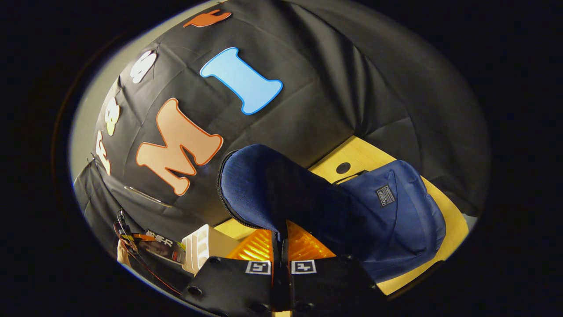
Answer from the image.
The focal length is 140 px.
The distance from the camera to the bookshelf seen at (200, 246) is 14.7 inches.
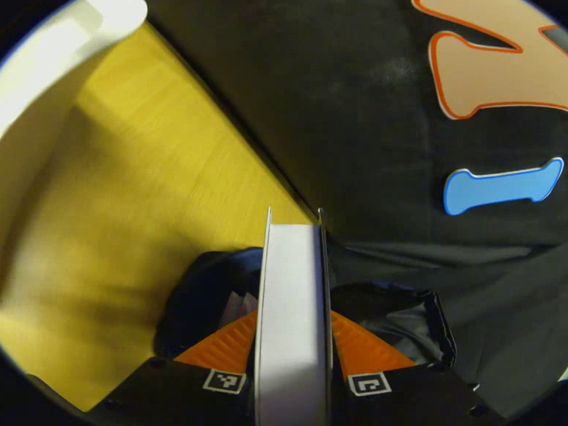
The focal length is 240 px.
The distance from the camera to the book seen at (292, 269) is 5.0 inches.
